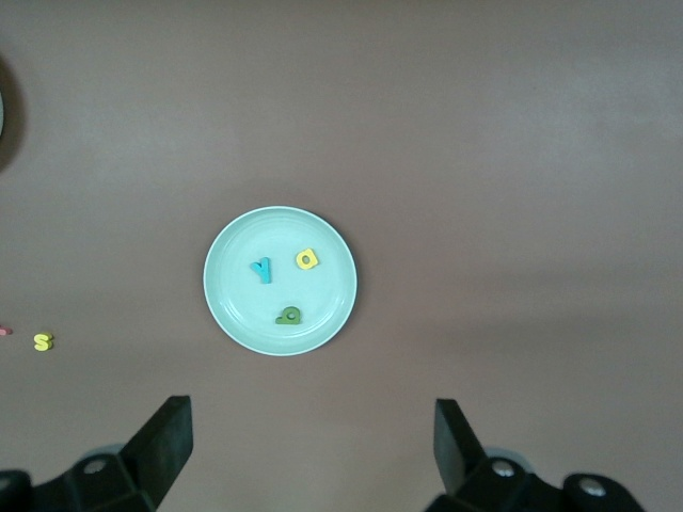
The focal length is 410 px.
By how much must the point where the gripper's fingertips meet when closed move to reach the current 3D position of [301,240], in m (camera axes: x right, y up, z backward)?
(-0.045, 0.082, -0.381)

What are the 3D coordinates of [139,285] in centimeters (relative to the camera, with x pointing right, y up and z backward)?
(-28.2, -3.8, -56.5)

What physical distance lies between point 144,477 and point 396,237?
1.505 ft

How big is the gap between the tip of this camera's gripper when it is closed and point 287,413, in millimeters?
464

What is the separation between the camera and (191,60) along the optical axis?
51.5cm

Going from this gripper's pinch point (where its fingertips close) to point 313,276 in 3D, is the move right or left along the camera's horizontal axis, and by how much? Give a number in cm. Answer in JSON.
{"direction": "left", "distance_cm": 3.1}

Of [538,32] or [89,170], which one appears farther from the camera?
[89,170]

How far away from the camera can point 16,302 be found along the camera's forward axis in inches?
22.53

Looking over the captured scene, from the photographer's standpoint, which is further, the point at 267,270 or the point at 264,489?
the point at 264,489

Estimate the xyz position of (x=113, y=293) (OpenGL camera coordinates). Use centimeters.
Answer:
(-31.9, -5.0, -56.8)

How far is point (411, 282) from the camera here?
0.556 metres

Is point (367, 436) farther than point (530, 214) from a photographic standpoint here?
Yes

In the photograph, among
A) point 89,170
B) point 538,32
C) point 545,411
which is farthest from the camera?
point 545,411

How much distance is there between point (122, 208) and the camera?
1.798 ft

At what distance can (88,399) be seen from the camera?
594 mm

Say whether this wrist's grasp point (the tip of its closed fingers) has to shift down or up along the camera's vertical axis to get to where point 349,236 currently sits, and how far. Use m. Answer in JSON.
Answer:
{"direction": "up", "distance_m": 0.088}

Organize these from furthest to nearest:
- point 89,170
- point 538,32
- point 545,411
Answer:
point 545,411 > point 89,170 > point 538,32

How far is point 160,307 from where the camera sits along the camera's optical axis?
1.870 ft

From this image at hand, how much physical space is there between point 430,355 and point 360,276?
0.149 metres

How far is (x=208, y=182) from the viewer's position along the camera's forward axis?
540 millimetres

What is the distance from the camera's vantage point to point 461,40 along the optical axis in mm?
506

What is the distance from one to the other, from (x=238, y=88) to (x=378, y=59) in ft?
0.588

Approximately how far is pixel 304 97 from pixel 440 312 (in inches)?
13.10

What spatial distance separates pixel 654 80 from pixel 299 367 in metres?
0.589

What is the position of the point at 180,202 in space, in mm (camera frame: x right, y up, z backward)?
(-216, 74, -545)

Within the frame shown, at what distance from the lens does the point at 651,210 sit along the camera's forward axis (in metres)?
0.535

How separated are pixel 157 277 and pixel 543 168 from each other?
21.00 inches
